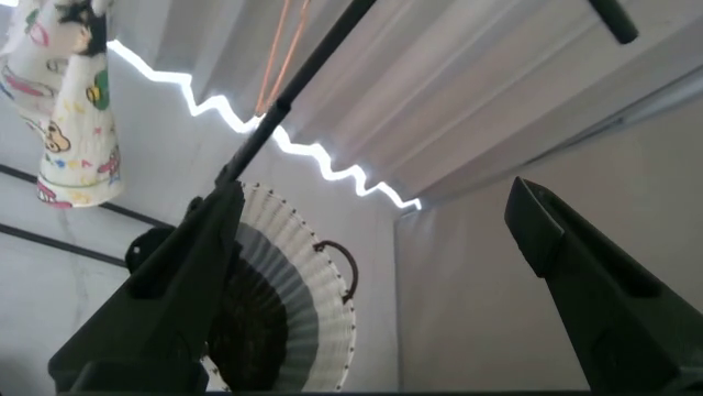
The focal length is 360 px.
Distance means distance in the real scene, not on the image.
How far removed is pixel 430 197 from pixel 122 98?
50.58 inches

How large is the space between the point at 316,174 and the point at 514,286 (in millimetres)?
886

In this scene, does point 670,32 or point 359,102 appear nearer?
point 670,32

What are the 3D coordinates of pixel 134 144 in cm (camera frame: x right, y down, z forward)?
(-68.4, -16.8, 112.4)

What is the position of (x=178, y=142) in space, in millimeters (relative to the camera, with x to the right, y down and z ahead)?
(-587, -189, 1216)

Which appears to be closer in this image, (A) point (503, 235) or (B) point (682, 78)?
(B) point (682, 78)

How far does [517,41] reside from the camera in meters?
1.018

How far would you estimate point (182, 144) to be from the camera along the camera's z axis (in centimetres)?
122.4

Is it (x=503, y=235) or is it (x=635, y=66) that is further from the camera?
(x=503, y=235)

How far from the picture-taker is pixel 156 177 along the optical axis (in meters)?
1.131

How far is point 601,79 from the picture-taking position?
107.3 centimetres

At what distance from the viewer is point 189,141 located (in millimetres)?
1241

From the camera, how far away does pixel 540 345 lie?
1.106m

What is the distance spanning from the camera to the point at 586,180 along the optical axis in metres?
1.195

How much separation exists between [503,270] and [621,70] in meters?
0.728

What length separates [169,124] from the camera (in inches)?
47.88

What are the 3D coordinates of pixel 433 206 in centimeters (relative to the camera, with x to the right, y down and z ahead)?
(38.7, 4.0, 164.2)

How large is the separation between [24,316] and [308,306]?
0.662 meters

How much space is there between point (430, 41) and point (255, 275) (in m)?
0.860

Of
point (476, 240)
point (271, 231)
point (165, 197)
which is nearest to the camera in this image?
point (271, 231)

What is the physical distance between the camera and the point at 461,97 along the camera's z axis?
1224 mm

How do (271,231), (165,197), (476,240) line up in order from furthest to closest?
1. (476,240)
2. (165,197)
3. (271,231)

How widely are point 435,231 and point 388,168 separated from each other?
34.9 cm
